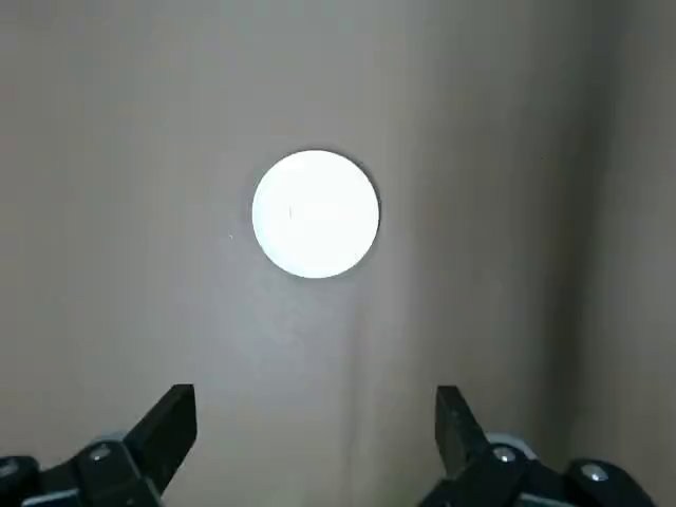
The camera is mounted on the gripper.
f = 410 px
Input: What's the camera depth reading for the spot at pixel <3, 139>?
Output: Depth: 0.617 m.
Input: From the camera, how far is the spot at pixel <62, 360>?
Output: Somewhere near 0.658 m.
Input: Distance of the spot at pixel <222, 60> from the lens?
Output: Approximately 0.593 m.
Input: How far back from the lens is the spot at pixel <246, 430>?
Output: 0.662 m from the camera.
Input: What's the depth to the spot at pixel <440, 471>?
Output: 0.657 m, roughly.
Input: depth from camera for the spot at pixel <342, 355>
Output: Approximately 0.641 m.
